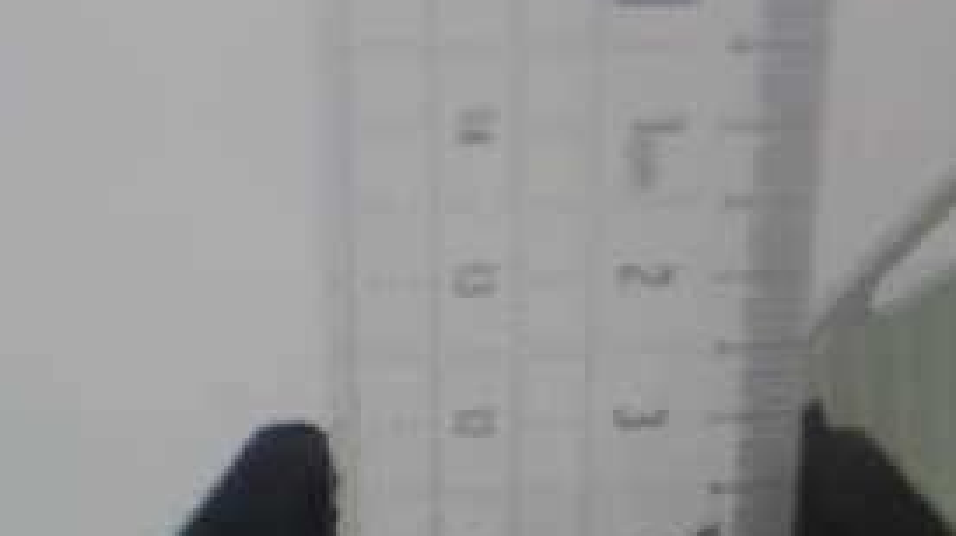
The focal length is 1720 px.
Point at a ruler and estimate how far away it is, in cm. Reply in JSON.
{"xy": [572, 68], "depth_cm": 10.5}
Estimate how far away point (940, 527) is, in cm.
10.2
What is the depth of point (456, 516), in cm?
11.3
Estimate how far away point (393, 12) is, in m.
0.105
